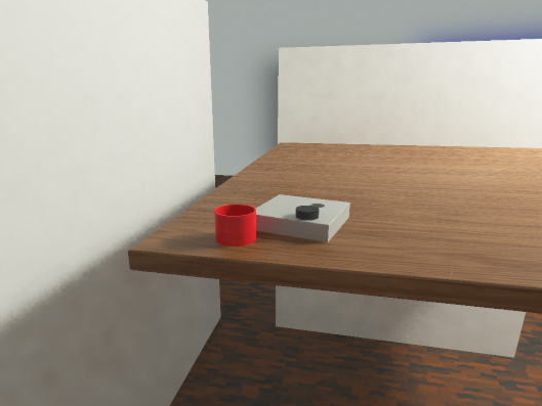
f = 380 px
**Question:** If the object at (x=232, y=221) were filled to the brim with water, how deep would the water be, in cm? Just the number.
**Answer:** 3.7

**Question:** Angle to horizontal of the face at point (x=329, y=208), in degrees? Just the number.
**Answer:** 1

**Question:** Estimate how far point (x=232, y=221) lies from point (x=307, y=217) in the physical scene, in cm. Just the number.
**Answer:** 10.9

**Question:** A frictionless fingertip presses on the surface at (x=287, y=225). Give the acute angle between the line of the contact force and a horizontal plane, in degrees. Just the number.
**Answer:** 1

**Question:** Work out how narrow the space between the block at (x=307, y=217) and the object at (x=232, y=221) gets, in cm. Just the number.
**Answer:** 1.3

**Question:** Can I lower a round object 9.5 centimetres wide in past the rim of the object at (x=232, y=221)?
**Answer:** No.

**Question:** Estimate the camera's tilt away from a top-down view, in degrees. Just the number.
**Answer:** 74

